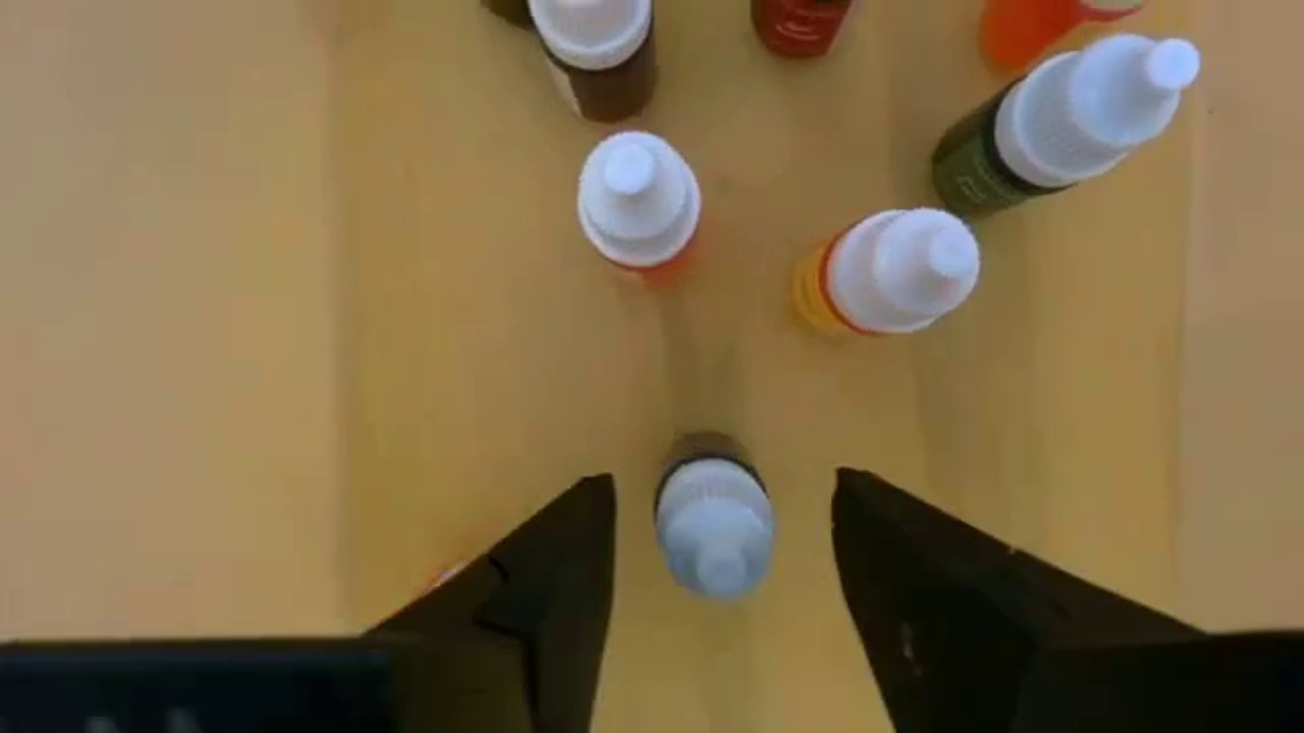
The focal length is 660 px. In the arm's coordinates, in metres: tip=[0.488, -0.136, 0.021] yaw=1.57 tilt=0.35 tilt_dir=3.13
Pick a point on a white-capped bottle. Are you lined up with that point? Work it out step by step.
White-capped bottle: pixel (712, 524)
Spot straight below the gripper: (718, 488)
Error right in the picture: about -0.003 m
Error up in the picture: about 0.001 m
Picture right, in the arm's axes = (cos(yaw), sin(yaw)) = (cos(1.57), sin(1.57)) = (0.001, 1.000)
Picture up, in the arm's axes = (-sin(yaw), cos(yaw)) = (-1.000, 0.001)
Move = error right * picture right + error up * picture up = -0.003 * (0.001, 1.000) + 0.001 * (-1.000, 0.001) = (-0.001, -0.003) m
Goal = tip + move = (0.488, -0.136) + (-0.001, -0.003) = (0.487, -0.139) m
Distance to move = sqrt((-0.001)^2 + (-0.003)^2) = 0.003 m
Lined up (within 0.02 m)? 0.003 < 0.02, so yes
